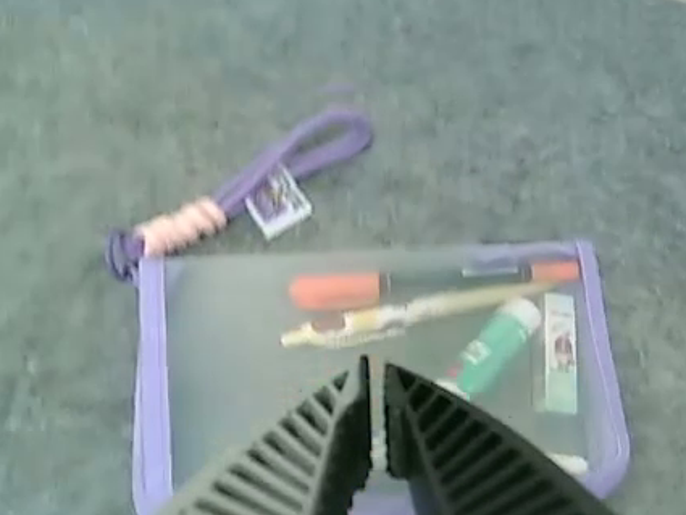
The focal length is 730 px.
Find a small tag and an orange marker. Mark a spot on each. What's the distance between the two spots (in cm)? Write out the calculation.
Small tag: at (278, 205), depth ≈ 36.3 cm
Orange marker: at (313, 291), depth ≈ 34.6 cm
Difference in the image plane ≈ 4.7 cm
Depth difference = 36.3 − 34.6 = 1.7 cm
Straight-line distance = √(difference in the image plane² + depth difference²) = √(4.7² + 1.7²) = 5.0 cm
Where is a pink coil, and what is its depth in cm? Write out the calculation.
Location: (199, 218)
Opposite edges: (144, 243), (222, 210)
Apparent size = √((222 − 144)² + (243 − 210)²) = 85 px
Real size ≈ 3.8 cm
Depth = focal length × real size / apparent size = 730 × 3.8 / 85 = 32.6 cm
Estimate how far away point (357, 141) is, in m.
0.39
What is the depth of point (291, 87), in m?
0.40
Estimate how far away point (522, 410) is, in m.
0.35
